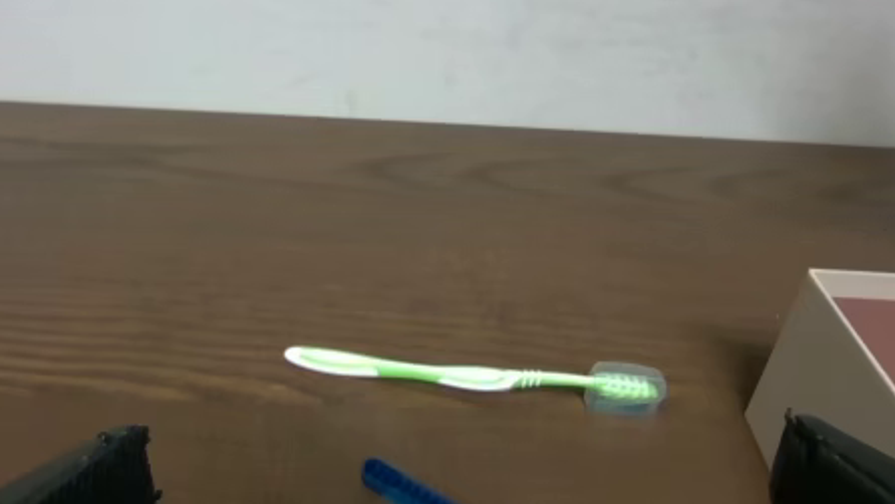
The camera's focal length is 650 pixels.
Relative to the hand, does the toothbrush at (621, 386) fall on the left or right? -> right
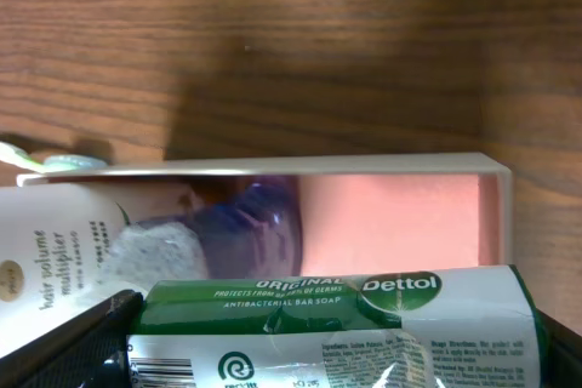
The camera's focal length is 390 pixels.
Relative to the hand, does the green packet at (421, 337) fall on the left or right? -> right
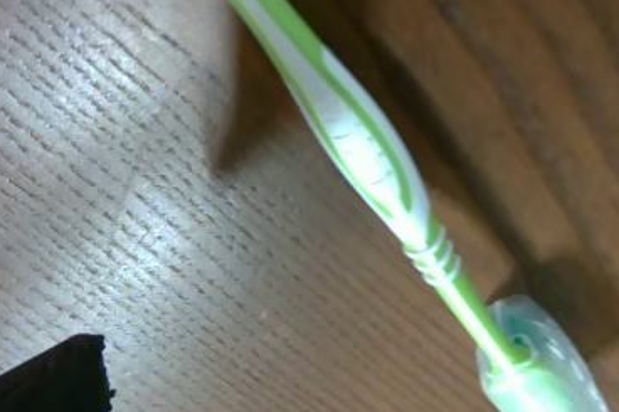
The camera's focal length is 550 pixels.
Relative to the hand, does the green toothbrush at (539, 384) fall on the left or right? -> right
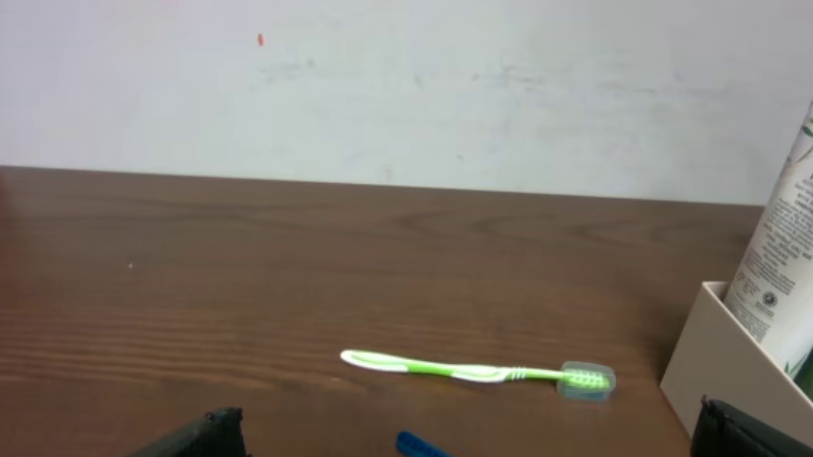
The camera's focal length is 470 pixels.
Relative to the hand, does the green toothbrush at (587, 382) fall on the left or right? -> right
